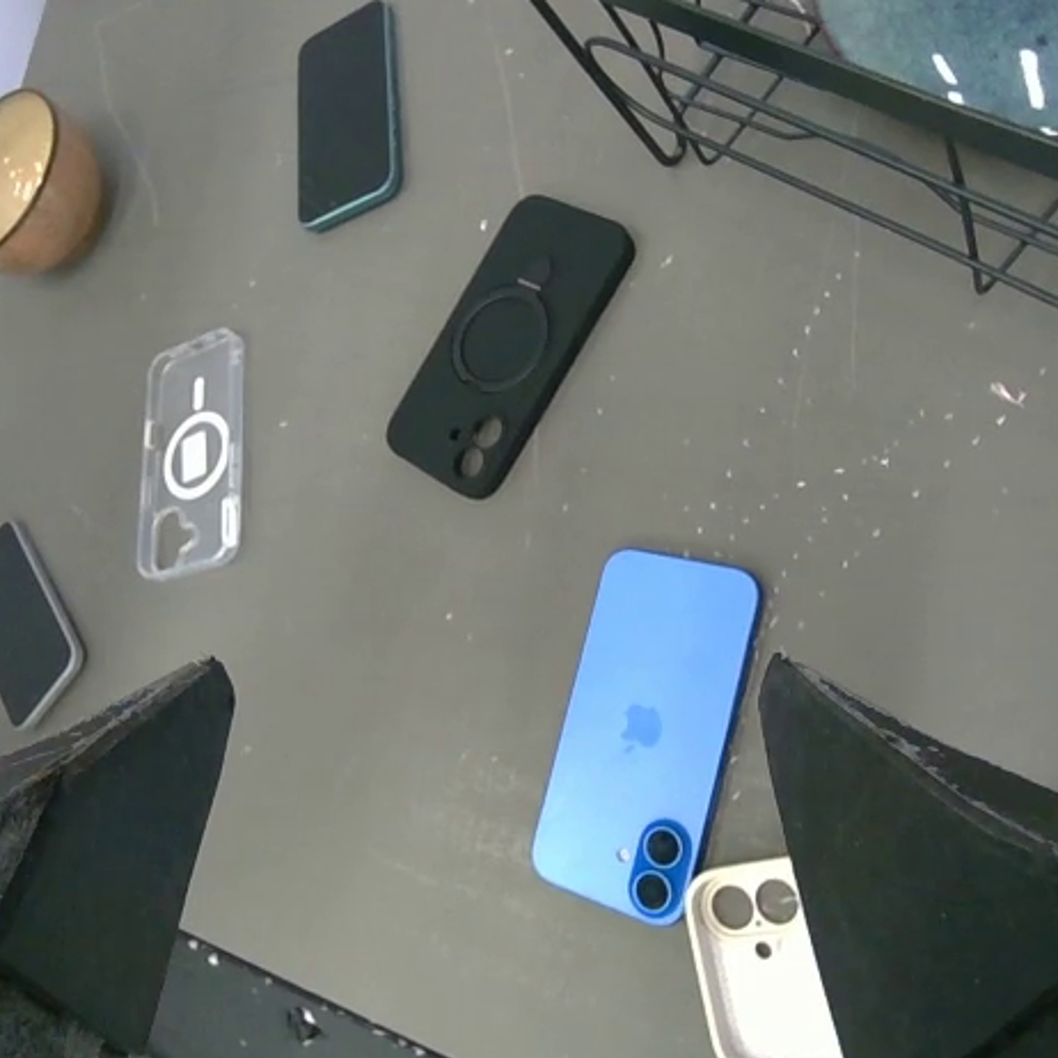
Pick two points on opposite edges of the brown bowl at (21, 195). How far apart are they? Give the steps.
Physical span: about 13.2 cm
Opposite edges: (20, 90), (20, 271)
Span in the image = 271 - 90 = 181 px
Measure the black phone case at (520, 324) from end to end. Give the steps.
Physical span: about 14.9 cm
Opposite edges: (433, 475), (586, 212)
Span in the image = sqrt((586 - 433)^2 + (475 - 212)^2) = 304 px
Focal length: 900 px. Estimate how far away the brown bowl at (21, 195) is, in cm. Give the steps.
Depth = focal length * physical span / span in the image = 900 * 13.2 / 181 = 65.6 cm
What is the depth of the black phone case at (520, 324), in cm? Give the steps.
Depth = focal length * physical span / span in the image = 900 * 14.9 / 304 = 44.1 cm
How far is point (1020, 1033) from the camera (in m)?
0.073
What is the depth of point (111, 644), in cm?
55.4
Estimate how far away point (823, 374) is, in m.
0.374
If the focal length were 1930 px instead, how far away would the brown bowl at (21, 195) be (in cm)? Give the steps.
Depth = focal length * physical span / span in the image = 1930 * 13.2 / 181 = 140.8 cm
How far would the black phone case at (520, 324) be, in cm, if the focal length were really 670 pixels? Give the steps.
Depth = focal length * physical span / span in the image = 670 * 14.9 / 304 = 32.8 cm
